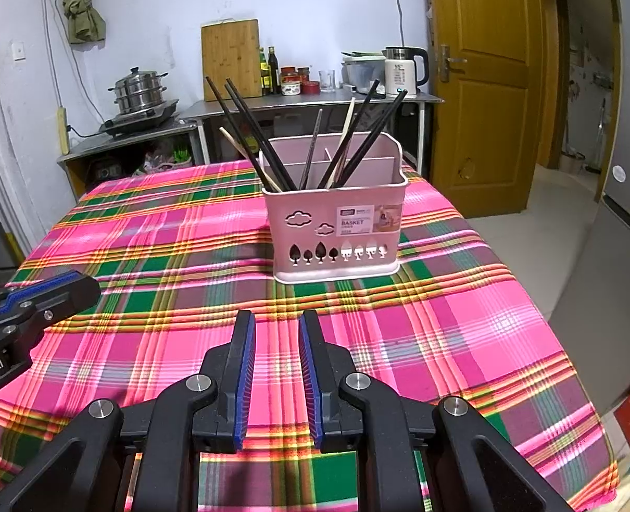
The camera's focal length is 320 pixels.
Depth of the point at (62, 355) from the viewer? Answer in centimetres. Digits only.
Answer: 26.3
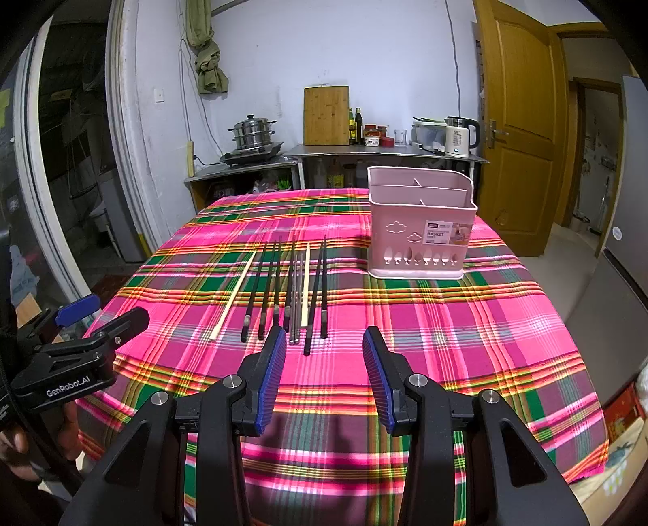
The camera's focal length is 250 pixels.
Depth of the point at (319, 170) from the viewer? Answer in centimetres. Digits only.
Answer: 157.7
